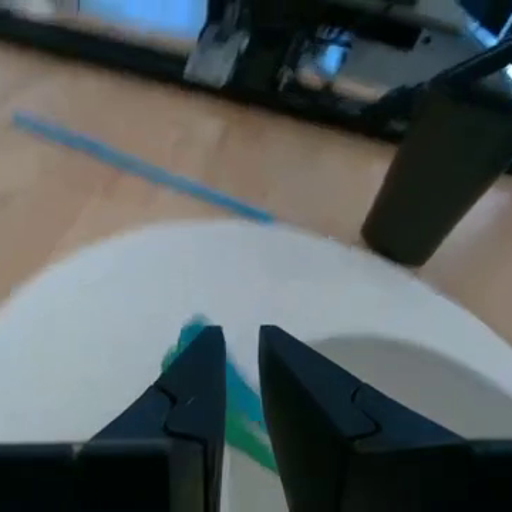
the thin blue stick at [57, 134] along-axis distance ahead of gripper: 0.34 m
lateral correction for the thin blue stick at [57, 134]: left
